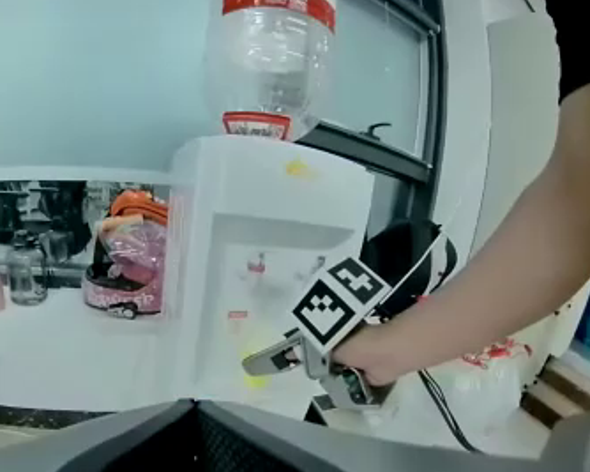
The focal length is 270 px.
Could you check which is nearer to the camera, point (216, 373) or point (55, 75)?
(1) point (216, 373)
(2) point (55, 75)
1
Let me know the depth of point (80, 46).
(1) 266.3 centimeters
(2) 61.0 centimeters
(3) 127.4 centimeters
2
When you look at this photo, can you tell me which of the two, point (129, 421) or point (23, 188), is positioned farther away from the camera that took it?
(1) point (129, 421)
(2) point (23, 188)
2
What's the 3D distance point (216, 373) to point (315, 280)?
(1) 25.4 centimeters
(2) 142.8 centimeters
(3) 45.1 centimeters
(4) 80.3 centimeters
1
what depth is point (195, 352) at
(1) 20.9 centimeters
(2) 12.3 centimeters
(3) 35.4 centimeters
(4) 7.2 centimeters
3
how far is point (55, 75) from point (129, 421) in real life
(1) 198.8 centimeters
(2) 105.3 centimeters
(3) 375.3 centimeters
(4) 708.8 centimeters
2
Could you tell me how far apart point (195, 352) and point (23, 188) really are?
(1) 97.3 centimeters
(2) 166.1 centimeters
1
